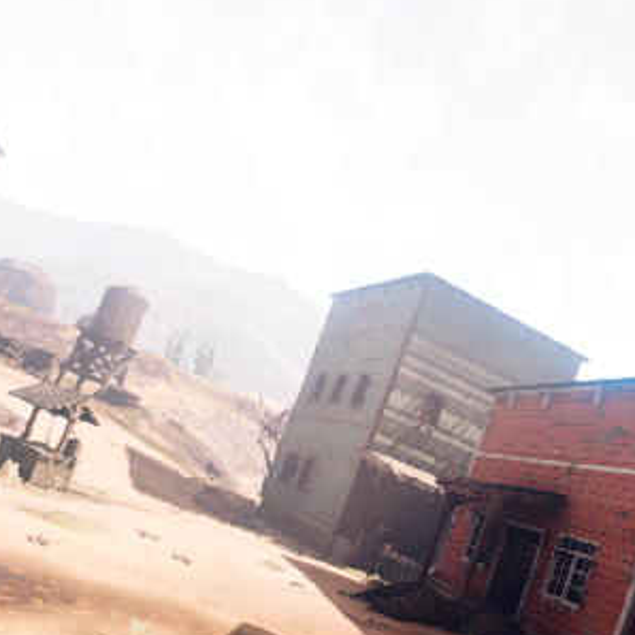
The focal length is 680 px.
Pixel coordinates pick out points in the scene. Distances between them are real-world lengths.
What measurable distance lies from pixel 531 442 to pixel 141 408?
29.0 m

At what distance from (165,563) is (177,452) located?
2585 centimetres

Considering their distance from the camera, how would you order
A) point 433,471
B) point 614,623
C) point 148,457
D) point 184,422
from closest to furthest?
point 614,623, point 433,471, point 148,457, point 184,422

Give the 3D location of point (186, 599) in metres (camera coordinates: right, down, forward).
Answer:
(-2.01, 4.33, 9.85)

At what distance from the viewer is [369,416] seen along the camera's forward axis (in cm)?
2539

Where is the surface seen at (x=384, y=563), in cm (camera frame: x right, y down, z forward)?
(224, 845, 2248)

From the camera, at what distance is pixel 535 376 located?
27.9 metres

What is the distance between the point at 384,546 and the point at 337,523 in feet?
6.21

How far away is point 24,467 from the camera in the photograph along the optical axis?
50.6ft

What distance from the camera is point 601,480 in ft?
51.0

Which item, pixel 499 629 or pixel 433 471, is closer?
pixel 499 629

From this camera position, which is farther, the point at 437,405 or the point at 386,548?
the point at 437,405

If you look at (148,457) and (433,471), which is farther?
(148,457)

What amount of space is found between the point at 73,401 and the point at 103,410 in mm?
20594

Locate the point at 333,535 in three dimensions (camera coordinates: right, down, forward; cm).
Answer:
(53, 797, 2386)

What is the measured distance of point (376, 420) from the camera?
81.4ft

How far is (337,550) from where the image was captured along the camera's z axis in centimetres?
2318

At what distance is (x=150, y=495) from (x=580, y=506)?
44.6ft

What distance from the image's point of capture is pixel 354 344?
29265mm

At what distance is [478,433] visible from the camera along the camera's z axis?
26632 millimetres

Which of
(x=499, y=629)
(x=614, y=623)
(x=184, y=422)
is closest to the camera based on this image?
(x=614, y=623)

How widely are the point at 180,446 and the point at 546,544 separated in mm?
26566

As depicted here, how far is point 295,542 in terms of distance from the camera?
25491 mm
